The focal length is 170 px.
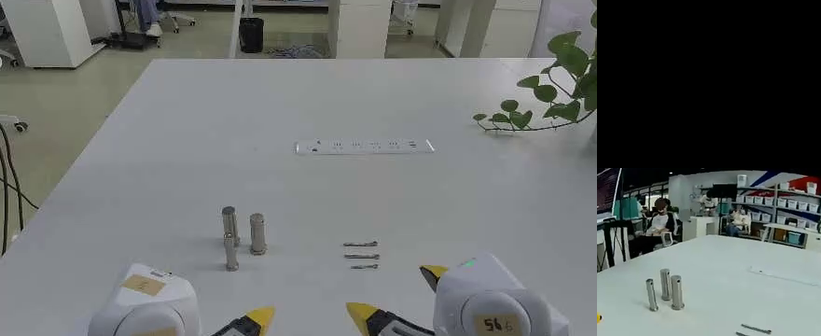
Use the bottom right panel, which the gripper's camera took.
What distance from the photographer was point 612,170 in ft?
1.915

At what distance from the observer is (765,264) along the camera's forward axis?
0.595 metres

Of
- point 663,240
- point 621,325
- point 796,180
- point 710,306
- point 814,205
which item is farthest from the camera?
point 796,180

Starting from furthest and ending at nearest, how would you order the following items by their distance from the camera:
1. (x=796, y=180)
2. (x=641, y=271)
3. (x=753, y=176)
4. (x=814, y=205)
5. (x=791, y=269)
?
(x=753, y=176)
(x=796, y=180)
(x=814, y=205)
(x=791, y=269)
(x=641, y=271)

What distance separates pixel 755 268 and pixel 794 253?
1.464 ft

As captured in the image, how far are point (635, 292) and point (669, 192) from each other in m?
6.071

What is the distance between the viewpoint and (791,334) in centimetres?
23.1

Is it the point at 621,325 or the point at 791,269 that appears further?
the point at 791,269

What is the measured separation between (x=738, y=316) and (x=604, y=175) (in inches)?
31.83

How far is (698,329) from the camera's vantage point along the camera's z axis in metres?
0.247

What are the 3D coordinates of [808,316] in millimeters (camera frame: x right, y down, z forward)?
(210, 127, 282)

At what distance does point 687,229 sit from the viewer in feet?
11.927

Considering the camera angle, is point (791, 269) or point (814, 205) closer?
point (791, 269)

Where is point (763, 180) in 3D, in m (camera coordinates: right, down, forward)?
(1.815, -2.502, 5.061)

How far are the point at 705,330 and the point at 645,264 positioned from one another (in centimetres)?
37.6

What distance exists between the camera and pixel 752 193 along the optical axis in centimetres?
515.2

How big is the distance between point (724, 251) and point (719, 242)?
0.722 ft

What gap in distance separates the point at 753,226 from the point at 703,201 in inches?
69.33

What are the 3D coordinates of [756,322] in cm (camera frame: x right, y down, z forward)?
(8.7, 12.5, 26.8)

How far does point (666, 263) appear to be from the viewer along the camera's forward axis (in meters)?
0.559

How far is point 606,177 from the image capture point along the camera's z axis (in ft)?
1.958

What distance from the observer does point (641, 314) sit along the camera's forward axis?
0.274 metres

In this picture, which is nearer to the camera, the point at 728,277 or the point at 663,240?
the point at 728,277
